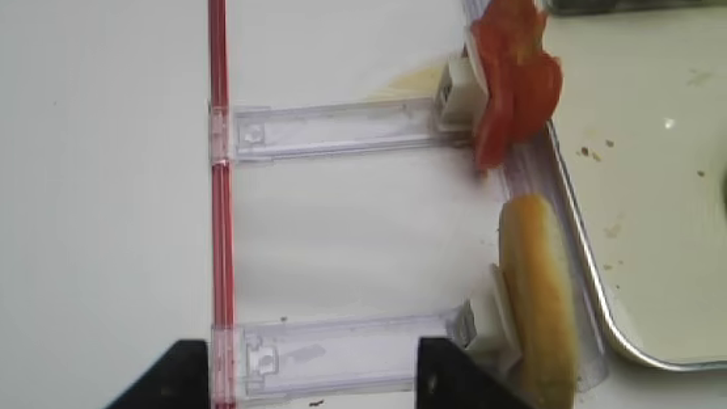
**Question:** How far forward must the end effector still travel before its fingertips come level with the tray seen at (647, 214)? [cm]
**Answer:** 22.8 cm

**Question:** How much lateral travel brings the tool tip in line with the tray seen at (647, 214)? [cm]
**Answer:** 18.6 cm right

**Question:** The red strip seen at (219, 188): left or right of the hand?
**Answer:** left

**Question:** Would a 10 cm advance of the TCP along its approach vector fall short of the red strip seen at (219, 188)? Reply YES or NO.
**Answer:** YES

